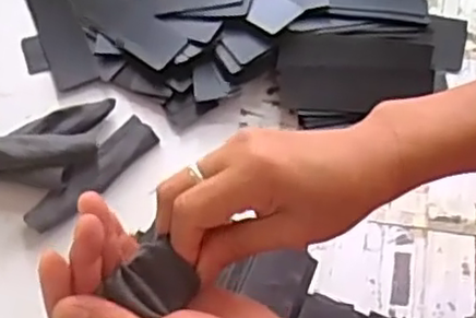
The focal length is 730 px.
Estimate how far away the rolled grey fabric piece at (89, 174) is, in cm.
70.9
